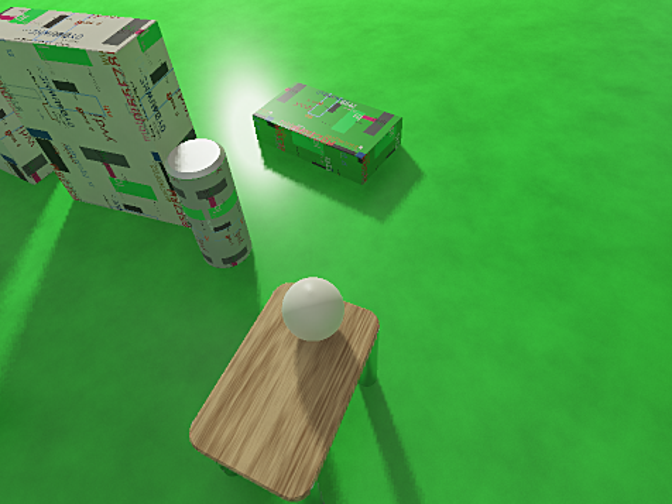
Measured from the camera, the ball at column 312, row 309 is 28.9 cm away.
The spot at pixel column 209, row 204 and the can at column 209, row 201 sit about 0.3 cm from each other.
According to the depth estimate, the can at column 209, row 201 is 39.0 cm from the camera.
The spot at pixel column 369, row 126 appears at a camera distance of 54.2 cm.
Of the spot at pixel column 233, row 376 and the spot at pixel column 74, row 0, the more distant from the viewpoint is the spot at pixel column 74, row 0.
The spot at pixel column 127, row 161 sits 44.8 cm from the camera.
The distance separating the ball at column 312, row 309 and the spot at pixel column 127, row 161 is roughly 28.5 cm.
